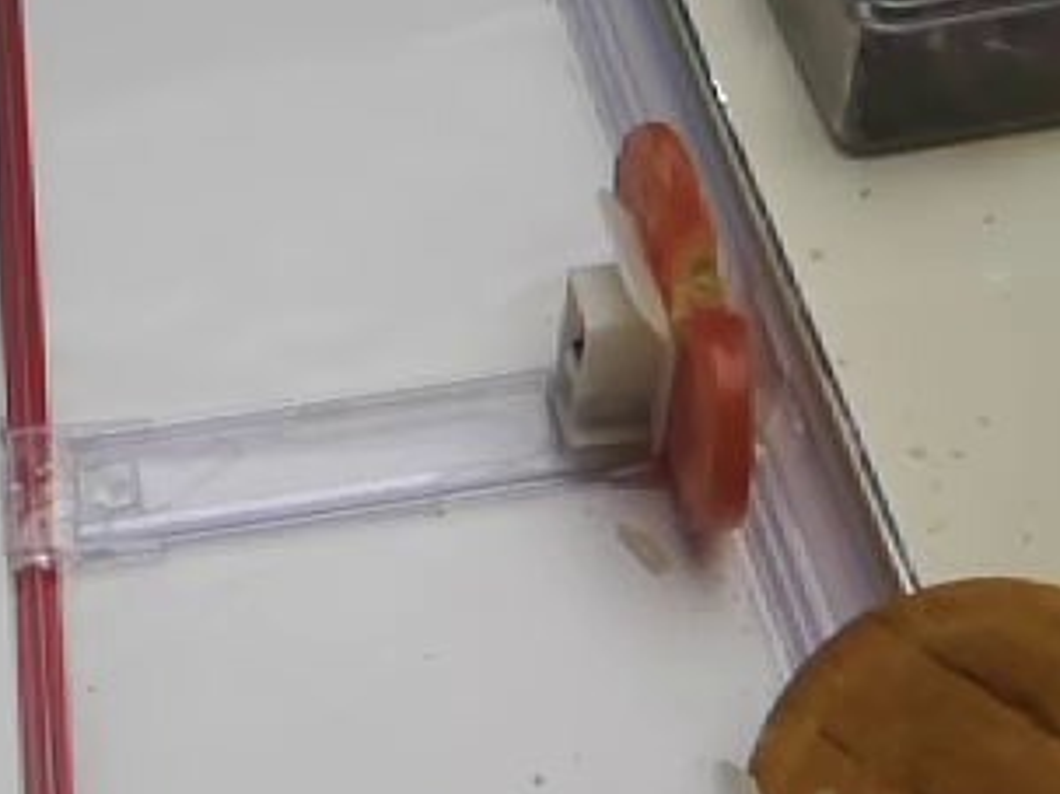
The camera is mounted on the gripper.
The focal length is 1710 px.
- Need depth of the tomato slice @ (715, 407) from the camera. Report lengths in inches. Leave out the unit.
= 13.6
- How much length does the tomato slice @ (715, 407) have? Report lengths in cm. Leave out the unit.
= 4.7
